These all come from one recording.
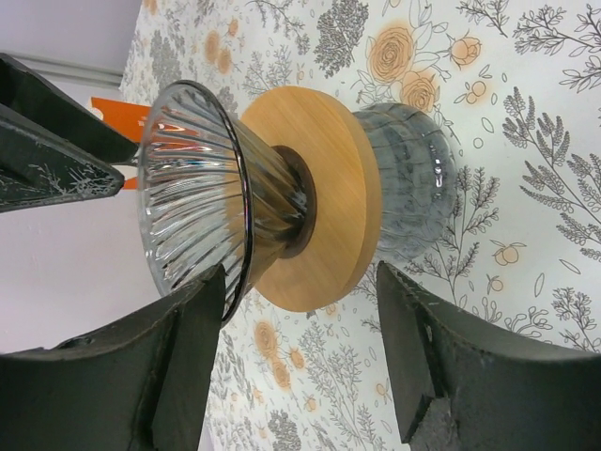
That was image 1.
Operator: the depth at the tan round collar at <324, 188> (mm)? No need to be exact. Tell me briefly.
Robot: It's about 172mm away.
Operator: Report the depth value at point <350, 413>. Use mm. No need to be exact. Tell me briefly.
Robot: I'd say 322mm.
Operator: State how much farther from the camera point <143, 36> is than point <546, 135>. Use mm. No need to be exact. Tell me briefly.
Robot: Close to 461mm.
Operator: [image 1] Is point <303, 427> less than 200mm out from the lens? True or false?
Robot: False.
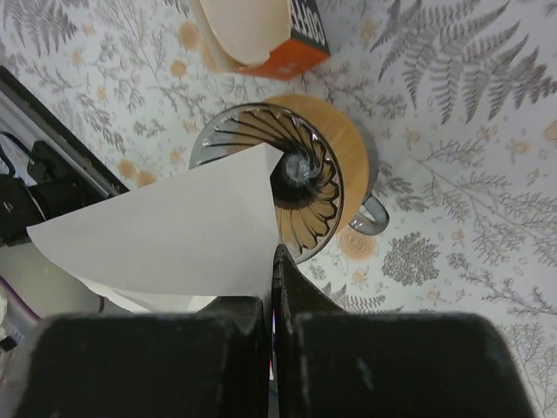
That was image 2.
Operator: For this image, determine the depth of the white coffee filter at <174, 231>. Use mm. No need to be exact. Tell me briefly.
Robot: The camera is 132mm from the white coffee filter at <174, 231>.
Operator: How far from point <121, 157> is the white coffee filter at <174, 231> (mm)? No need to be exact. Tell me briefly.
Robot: I'd say 396mm.
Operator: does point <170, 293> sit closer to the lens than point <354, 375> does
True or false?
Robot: False.
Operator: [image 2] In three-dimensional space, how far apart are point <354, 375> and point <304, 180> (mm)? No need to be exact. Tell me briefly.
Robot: I get 253mm.
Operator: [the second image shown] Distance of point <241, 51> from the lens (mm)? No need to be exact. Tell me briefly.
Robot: Approximately 242mm.
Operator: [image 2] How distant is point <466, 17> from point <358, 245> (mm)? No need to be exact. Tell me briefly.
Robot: About 233mm, straight-line.
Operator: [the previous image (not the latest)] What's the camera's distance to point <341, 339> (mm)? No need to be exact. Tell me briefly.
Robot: That's 325mm.
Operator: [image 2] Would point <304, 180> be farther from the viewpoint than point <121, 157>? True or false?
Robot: False.
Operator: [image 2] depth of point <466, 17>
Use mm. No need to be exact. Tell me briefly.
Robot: The depth is 284mm.
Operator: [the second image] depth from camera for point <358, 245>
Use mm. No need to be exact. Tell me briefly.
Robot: The depth is 380mm.
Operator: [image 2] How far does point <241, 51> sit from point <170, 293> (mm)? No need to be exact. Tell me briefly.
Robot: Just about 187mm.
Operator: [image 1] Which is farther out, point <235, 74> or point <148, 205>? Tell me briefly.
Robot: I think point <235, 74>.
